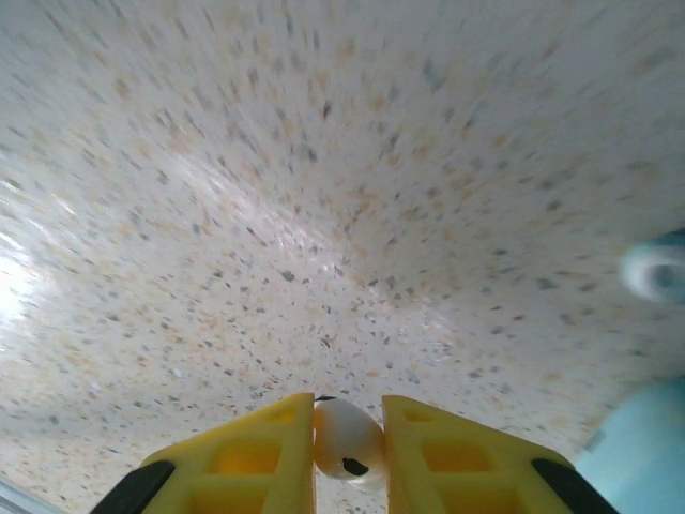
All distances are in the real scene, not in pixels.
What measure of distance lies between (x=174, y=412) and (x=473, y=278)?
12.3 centimetres

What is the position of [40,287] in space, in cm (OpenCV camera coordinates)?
(-10.9, 0.9, 14.9)

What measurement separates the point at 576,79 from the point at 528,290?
5.1cm

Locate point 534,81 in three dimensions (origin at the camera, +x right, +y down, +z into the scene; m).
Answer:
(0.042, -0.039, 0.091)

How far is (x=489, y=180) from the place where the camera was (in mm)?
102

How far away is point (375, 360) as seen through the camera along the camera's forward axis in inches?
5.12

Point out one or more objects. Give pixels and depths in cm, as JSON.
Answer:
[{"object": "pinched earbud", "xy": [348, 437], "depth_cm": 8.7}]

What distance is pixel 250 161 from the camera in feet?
0.370

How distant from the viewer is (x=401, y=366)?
0.423 ft

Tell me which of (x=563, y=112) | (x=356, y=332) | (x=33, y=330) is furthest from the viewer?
(x=33, y=330)

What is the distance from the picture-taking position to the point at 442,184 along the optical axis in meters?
0.104

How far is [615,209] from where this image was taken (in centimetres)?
9.8

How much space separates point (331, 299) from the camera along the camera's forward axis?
0.125m

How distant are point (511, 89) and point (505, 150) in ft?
0.044

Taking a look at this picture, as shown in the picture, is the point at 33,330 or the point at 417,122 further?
the point at 33,330

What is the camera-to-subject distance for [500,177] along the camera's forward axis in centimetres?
10.1

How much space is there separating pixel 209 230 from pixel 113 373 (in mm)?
79

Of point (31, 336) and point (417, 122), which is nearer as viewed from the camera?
point (417, 122)
